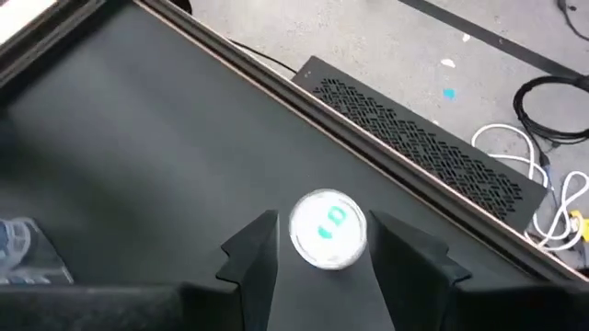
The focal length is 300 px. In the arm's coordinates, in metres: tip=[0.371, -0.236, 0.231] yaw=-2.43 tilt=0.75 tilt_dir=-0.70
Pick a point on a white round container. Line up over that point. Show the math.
White round container: at (329, 228)
Going straight down, the gripper lands at: (331, 249)
Error right in the image ~ -0.001 m
Error up in the image ~ 0.014 m
Image right, in the arm's axes = (cos(yaw), sin(yaw)) = (cos(-2.43), sin(-2.43)) = (-0.757, -0.653)
Image up, in the arm's axes = (-sin(yaw), cos(yaw)) = (0.653, -0.757)
Move = error right * image right + error up * image up = -0.001 * (-0.757, -0.653) + 0.014 * (0.653, -0.757) = (0.010, -0.010) m
Goal = tip + move = (0.371, -0.236) + (0.010, -0.010) = (0.381, -0.246) m
Distance to move = sqrt(0.010**2 + (-0.010)**2) = 0.014 m
Lined up already (within 0.02 m)? 0.014 < 0.02, so yes
